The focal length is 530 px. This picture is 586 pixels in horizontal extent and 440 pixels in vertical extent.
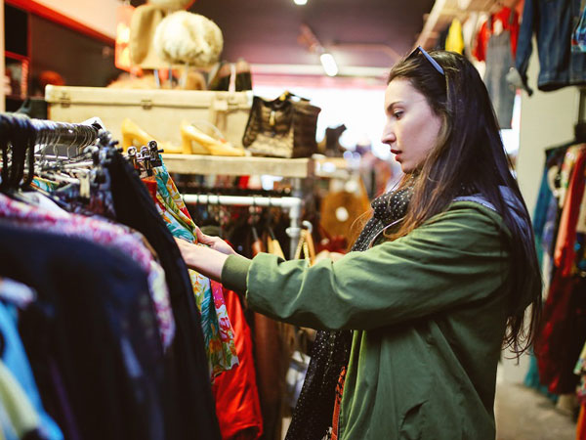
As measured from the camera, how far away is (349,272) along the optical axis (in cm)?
100

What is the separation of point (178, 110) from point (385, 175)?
18.3ft

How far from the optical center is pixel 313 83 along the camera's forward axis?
10758 millimetres

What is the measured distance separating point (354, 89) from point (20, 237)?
1062 centimetres

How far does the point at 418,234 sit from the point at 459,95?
0.32 metres

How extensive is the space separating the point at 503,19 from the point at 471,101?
2617 millimetres

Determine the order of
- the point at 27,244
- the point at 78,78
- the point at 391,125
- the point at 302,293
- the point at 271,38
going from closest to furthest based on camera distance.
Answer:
the point at 27,244 → the point at 302,293 → the point at 391,125 → the point at 78,78 → the point at 271,38

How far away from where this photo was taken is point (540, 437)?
2924 mm

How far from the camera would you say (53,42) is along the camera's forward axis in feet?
15.0

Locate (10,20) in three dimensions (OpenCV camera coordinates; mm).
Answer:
(-2223, -1570, 4152)

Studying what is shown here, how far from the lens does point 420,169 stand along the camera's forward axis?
1188 mm

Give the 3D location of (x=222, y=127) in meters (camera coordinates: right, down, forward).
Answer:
(-0.31, -0.40, 2.28)

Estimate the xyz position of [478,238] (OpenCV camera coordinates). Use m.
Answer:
(0.36, 0.04, 1.02)

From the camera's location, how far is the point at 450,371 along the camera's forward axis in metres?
1.06

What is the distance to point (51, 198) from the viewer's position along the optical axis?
78 cm

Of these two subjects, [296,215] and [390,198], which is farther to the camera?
[296,215]

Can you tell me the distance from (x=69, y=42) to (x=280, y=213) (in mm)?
3642

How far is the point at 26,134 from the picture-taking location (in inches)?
31.3

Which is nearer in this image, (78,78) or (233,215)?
(233,215)

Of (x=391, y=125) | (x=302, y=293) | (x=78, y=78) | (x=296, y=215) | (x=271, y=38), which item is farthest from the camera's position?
(x=271, y=38)

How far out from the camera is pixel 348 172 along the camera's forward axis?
18.7 feet

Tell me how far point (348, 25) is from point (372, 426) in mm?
6709

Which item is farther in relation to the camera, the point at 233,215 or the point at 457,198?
the point at 233,215
